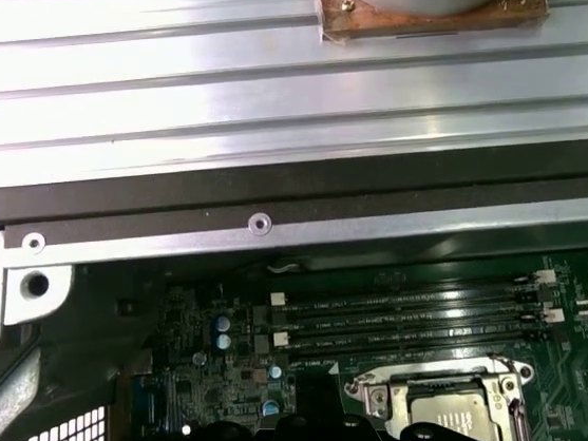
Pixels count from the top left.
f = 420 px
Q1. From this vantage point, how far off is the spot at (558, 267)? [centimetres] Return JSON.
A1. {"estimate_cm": 23.8}

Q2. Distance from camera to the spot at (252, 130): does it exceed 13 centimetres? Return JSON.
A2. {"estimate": true}

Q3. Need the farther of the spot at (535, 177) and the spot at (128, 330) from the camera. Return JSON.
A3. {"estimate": "spot at (128, 330)"}

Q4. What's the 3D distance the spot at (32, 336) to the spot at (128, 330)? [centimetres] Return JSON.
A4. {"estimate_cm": 6.2}

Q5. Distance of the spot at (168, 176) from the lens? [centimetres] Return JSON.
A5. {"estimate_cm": 9.2}

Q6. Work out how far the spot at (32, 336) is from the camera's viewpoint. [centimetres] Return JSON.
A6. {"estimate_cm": 9.8}

